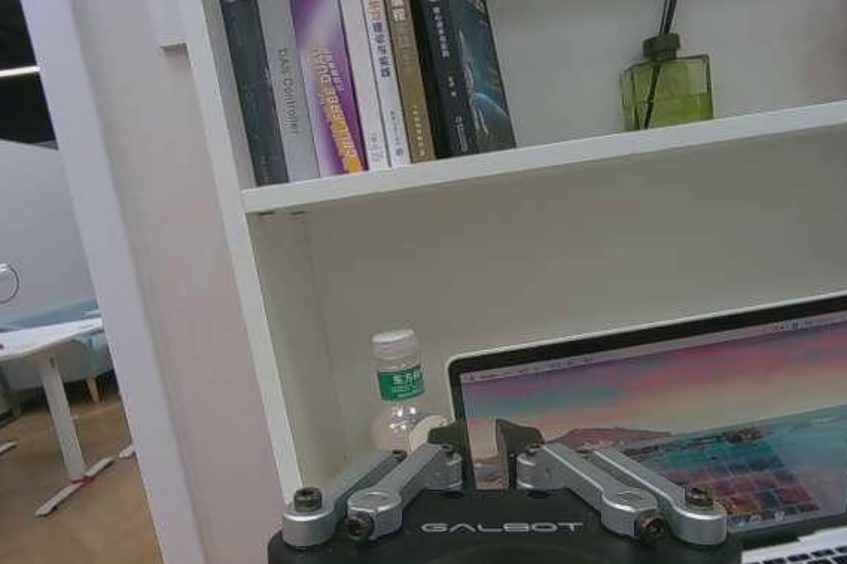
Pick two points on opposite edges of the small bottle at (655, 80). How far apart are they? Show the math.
Real size ≈ 9.8 cm
Edges: (621, 85), (710, 74)
Size in pixels = √((710 − 621)² + (85 − 74)²) = 90 px
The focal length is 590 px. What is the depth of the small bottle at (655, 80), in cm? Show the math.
Depth = focal length × real size / size in pixels = 590 × 9.8 / 90 = 64.2 cm
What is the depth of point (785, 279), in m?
0.749
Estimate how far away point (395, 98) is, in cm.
50.4
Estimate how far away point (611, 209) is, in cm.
72.1
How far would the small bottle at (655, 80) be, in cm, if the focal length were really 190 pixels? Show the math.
Depth = focal length × real size / size in pixels = 190 × 9.8 / 90 = 20.7 cm
